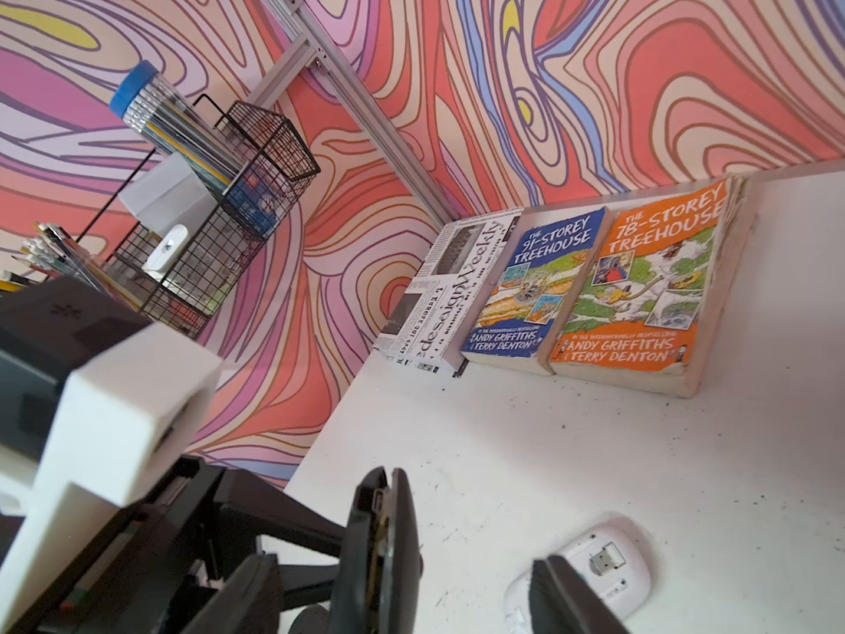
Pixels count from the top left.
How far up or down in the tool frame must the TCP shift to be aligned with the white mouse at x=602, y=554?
Down by 0.168 meters
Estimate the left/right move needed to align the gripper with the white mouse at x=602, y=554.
Right by 0.140 meters
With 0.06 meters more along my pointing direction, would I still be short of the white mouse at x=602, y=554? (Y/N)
Y
